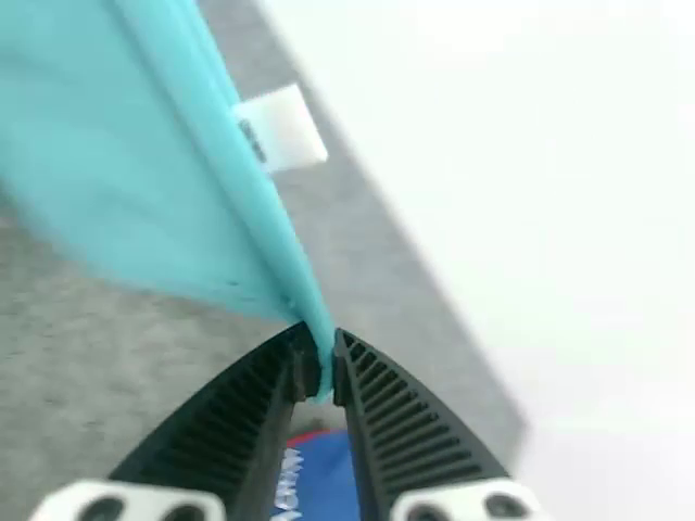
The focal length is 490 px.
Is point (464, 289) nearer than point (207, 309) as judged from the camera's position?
No

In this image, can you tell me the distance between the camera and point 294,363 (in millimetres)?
118

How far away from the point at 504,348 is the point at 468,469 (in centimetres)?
58.7

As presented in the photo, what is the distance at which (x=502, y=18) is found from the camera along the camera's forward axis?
40.5cm

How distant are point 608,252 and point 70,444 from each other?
19.15 inches

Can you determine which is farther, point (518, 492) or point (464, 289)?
point (464, 289)

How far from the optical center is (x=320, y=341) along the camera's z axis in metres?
0.127

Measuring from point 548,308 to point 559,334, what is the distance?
4.1 centimetres

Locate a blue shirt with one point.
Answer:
(316,478)

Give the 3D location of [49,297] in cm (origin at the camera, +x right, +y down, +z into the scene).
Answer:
(-19.3, 2.7, 32.5)

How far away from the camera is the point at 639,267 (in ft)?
1.596

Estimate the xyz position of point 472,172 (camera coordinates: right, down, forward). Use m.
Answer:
(0.132, -0.087, 0.501)

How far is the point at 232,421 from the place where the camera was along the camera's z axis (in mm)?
95

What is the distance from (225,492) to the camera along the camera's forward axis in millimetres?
79

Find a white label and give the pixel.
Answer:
(280, 129)

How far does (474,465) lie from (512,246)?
479 millimetres

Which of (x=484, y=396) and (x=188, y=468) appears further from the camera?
(x=484, y=396)

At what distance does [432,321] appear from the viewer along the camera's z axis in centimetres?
61.6

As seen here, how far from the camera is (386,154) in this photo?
53.3 centimetres
